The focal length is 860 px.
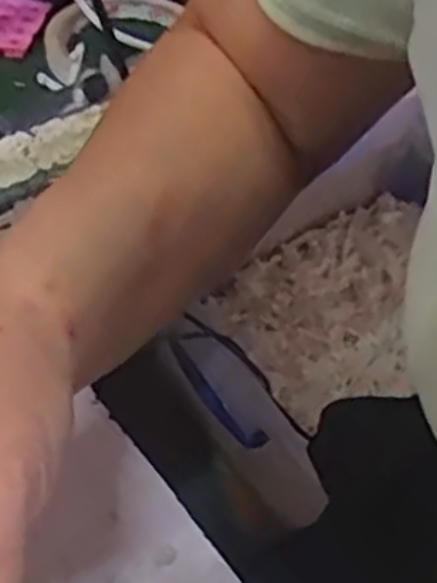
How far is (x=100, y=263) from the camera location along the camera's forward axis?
0.271 metres

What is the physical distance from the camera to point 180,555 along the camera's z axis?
0.306 meters

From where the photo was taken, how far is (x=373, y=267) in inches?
43.57

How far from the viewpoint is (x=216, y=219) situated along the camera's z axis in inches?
13.29

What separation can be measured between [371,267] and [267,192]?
75.3 cm

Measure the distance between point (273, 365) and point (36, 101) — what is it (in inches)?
22.27

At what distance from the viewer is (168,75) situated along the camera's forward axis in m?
0.369

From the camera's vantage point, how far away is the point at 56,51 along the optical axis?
0.537m

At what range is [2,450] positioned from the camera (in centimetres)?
19.9

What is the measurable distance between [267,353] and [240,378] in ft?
0.851

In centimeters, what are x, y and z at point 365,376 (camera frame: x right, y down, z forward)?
(17.3, 10.2, 102.1)

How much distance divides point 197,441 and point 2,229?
0.708 meters

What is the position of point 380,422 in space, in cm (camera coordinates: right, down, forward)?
(8.3, 6.7, 43.9)

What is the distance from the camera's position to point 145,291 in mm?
302

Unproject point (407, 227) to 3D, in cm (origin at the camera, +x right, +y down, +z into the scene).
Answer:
(24.1, -7.8, 113.8)

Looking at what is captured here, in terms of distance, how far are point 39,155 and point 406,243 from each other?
780 mm

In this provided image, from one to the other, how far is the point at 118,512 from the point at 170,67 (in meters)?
0.185

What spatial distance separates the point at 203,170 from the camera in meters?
0.334
